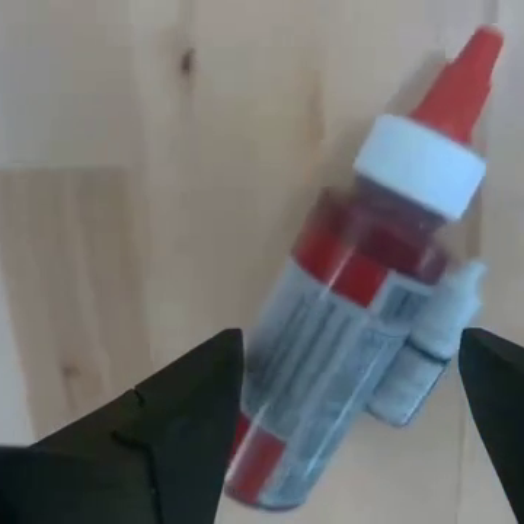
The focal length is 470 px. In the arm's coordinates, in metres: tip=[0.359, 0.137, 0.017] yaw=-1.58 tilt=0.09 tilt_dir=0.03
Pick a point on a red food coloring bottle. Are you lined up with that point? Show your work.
Red food coloring bottle: pixel (342, 312)
Where the gripper would land: (353, 345)
Offset right in the picture ≈ -0.003 m
Offset up in the picture ≈ 0.010 m
Picture right, in the arm's axes = (cos(yaw), sin(yaw)) = (cos(-1.58), sin(-1.58)) = (-0.009, -1.000)
Picture up, in the arm's axes = (-sin(yaw), cos(yaw)) = (1.000, -0.009)
Move = offset right * picture right + offset up * picture up = -0.003 * (-0.009, -1.000) + 0.010 * (1.000, -0.009) = (0.010, 0.003) m
New position = tip + move = (0.359, 0.137) + (0.010, 0.003) = (0.369, 0.140) m
Distance to move = sqrt(0.010^2 + 0.003^2) = 0.010 m
Lined up (within 0.02 m)? 0.010 < 0.02, so yes
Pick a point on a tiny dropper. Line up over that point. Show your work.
Tiny dropper: pixel (430, 350)
Where the gripper would land: (353, 345)
Offset right in the picture ≈ 0.021 m
Offset up in the picture ≈ -0.007 m
Picture right, in the arm's axes = (cos(yaw), sin(yaw)) = (cos(-1.58), sin(-1.58)) = (-0.009, -1.000)
Picture up, in the arm's axes = (-sin(yaw), cos(yaw)) = (1.000, -0.009)
Move = offset right * picture right + offset up * picture up = 0.021 * (-0.009, -1.000) + (-0.007) * (1.000, -0.009) = (-0.007, -0.021) m
New position = tip + move = (0.359, 0.137) + (-0.007, -0.021) = (0.352, 0.116) m
Distance to move = sqrt((-0.007)^2 + (-0.021)^2) = 0.022 m
Lined up before the move (within 0.02 m)? 0.022 >= 0.02, so no
